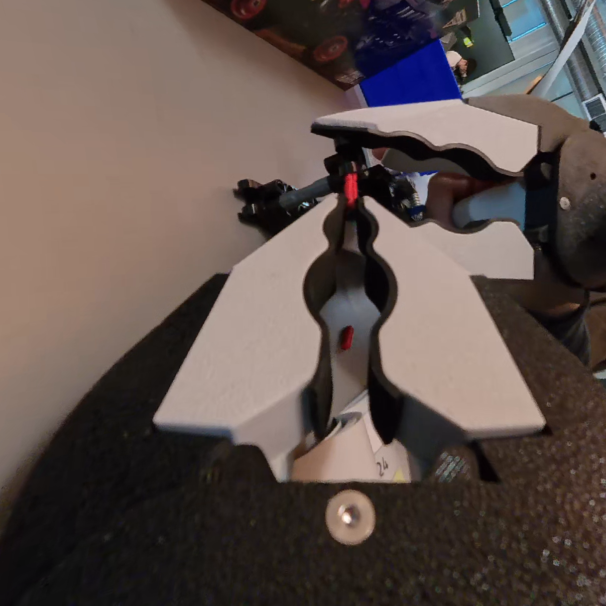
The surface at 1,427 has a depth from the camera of ninety millimetres.
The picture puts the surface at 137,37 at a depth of one hundred forty-nine millimetres.
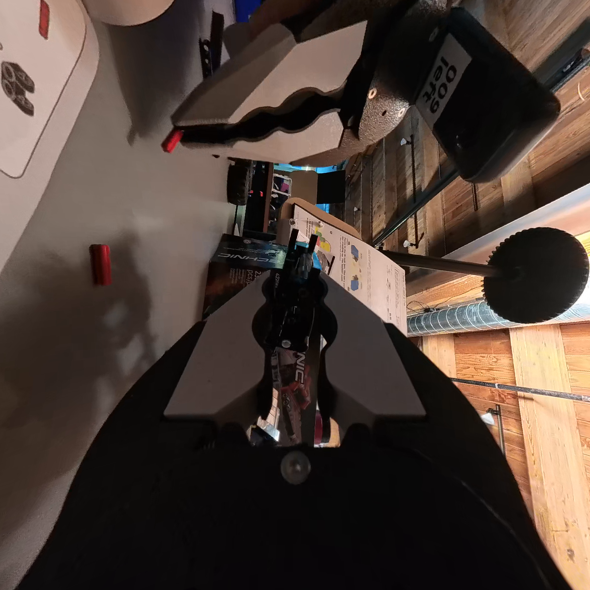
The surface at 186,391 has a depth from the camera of sixty-eight millimetres.
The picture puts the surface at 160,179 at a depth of one hundred forty-one millimetres.
